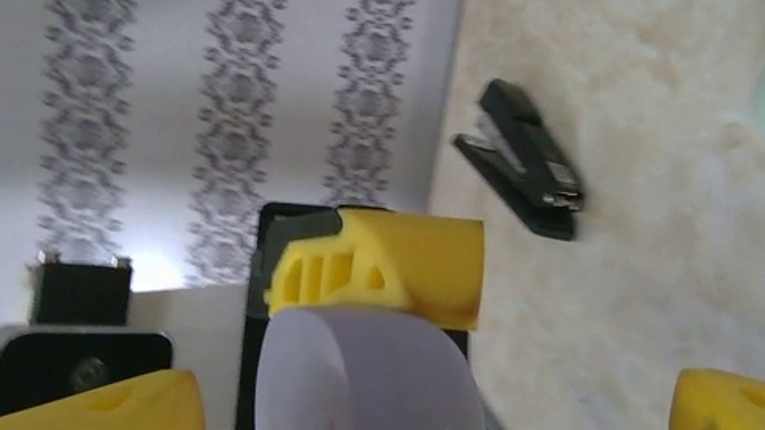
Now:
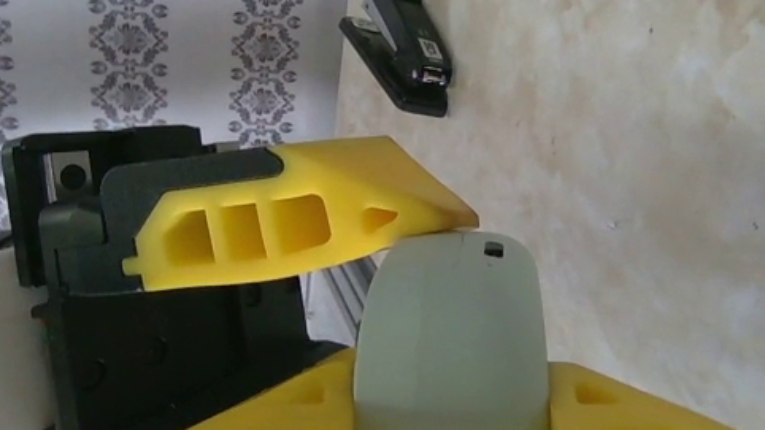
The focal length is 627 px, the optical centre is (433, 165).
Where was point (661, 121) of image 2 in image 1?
out of view
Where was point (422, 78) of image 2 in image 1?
[556, 202]
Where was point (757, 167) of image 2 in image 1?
out of view
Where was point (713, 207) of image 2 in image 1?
out of view
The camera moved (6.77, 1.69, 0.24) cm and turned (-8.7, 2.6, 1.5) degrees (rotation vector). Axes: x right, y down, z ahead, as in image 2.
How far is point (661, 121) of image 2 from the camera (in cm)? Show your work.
Same point in image 1: out of view, so can't triangulate
Depth by eye ≈ 24.6 cm
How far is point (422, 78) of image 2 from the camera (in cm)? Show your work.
Same point in image 1: (556, 202)
Lens distortion: small
With the camera's turn undone = (556, 202) rotated by (8.7, -2.6, -1.5) degrees = (527, 104)
Disparity in x = 527 - 422 = 105 px
Pixels from centre = 527 - 433 = 94 px
Depth = (focal length × move right - pixels from centre × move ahead) / disparity = (627 × 6.77 - 94 × 0.24) / 105 = (4244.79 - 22.56) / 105 = 4222.23 / 105 = 40.2 cm
